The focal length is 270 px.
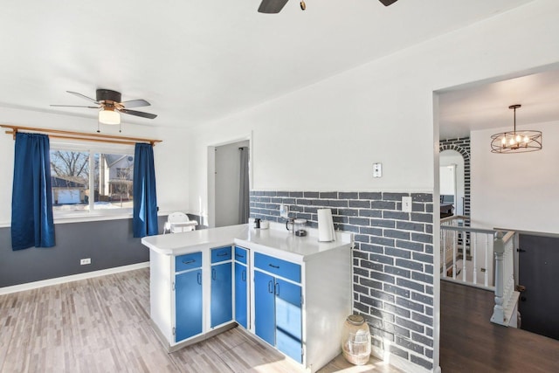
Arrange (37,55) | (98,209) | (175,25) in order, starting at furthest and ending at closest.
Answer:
(98,209) → (37,55) → (175,25)

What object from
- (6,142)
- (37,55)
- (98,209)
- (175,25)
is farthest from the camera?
(98,209)

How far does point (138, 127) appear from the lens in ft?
15.5

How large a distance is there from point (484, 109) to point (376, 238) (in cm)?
275

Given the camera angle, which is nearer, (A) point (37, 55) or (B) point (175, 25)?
(B) point (175, 25)

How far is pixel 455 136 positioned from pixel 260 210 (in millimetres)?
4505

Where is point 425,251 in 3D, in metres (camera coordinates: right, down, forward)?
(1.10, 0.49, 2.01)

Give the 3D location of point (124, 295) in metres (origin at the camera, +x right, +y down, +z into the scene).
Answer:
(-2.07, 1.46, 3.54)

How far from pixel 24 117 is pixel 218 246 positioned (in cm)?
360

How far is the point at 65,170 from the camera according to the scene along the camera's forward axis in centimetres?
414

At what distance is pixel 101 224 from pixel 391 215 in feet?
14.5

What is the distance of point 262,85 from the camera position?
9.43ft

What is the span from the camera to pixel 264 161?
346 centimetres

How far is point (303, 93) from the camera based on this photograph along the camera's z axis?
2.93 m

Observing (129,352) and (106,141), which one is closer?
(129,352)

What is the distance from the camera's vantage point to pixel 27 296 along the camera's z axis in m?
3.57

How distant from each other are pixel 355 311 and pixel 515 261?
3.62 metres

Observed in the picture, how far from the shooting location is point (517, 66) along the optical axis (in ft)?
5.38

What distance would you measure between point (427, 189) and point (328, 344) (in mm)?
1509

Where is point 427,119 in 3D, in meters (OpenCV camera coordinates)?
(1.12, -0.51, 2.00)

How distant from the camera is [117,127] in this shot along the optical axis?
177 inches

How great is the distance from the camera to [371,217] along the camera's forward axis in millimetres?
2332

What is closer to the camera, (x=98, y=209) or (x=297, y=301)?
(x=297, y=301)
